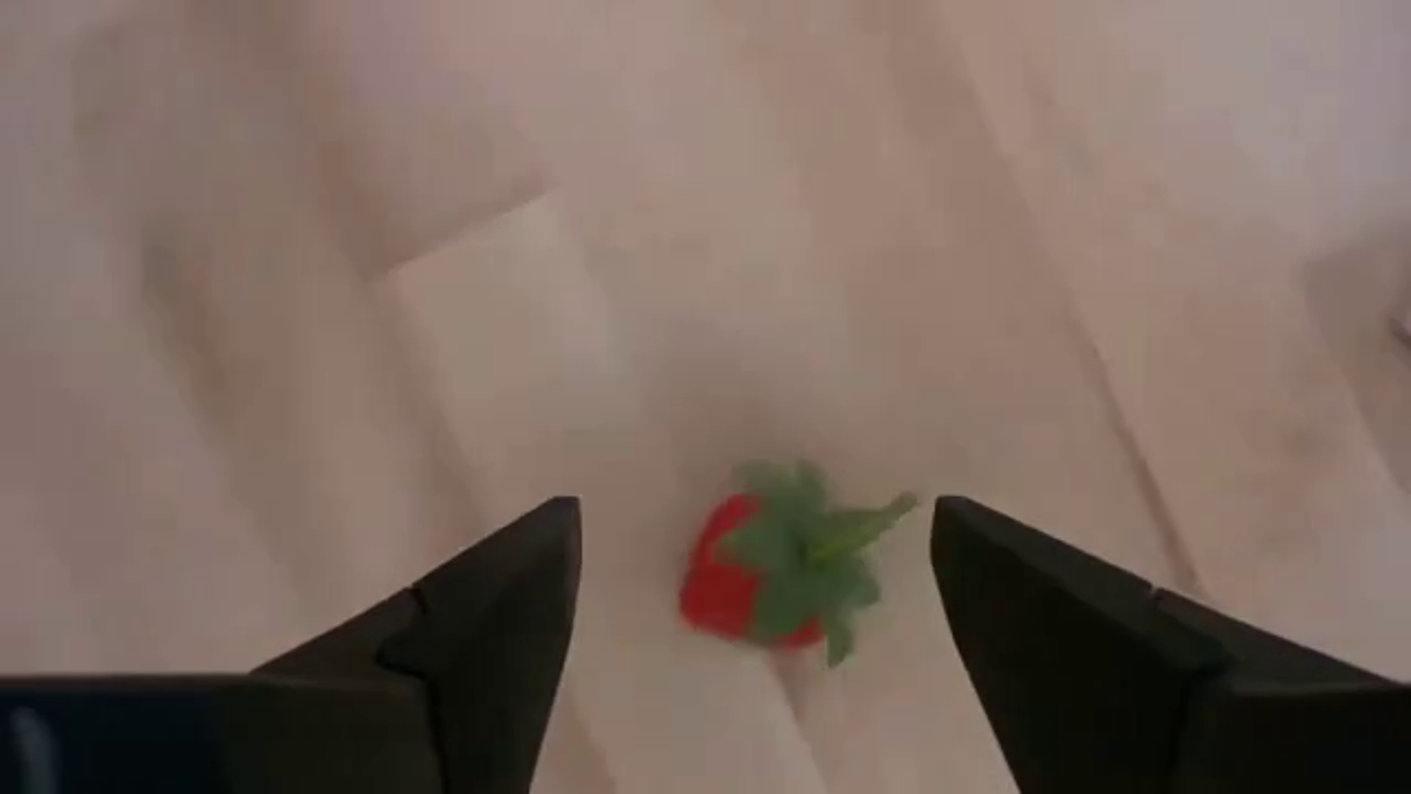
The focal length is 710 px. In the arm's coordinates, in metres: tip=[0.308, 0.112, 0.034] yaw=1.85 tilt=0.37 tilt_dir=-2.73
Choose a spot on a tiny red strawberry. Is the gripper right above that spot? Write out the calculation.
Tiny red strawberry: pixel (777, 578)
Where the gripper would land: (759, 484)
Gap right in the image: about 0.004 m
Gap up in the image: about -0.020 m
Image right, in the arm's axes = (cos(yaw), sin(yaw)) = (cos(1.85), sin(1.85)) = (-0.276, 0.961)
Image up, in the arm's axes = (-sin(yaw), cos(yaw)) = (-0.961, -0.276)
Move = gap right * image right + gap up * image up = 0.004 * (-0.276, 0.961) + (-0.020) * (-0.961, -0.276) = (0.018, 0.009) m
Target = tip + move = (0.308, 0.112) + (0.018, 0.009) = (0.326, 0.121) m
Distance to move = sqrt(0.018^2 + 0.009^2) = 0.02012 m
Lined up (within 0.02 m)? 0.02012 >= 0.02, so no
